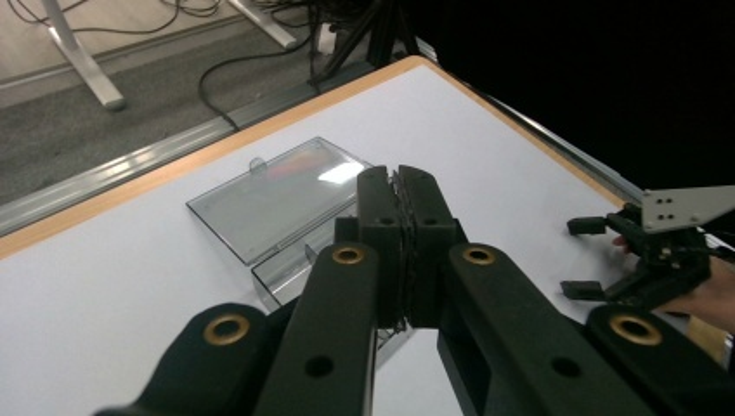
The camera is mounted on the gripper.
**Question:** Is the spot at pixel (96, 344) more remote from the camera than the spot at pixel (186, 44)? Yes or no?
**Answer:** no

**Question:** What's the length of the vector from the spot at pixel (207, 269) to the spot at pixel (472, 326) in millimeters?
**Answer:** 347

**Question:** Can you see the lid? Yes or no?
**Answer:** yes

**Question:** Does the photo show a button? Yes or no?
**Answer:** no

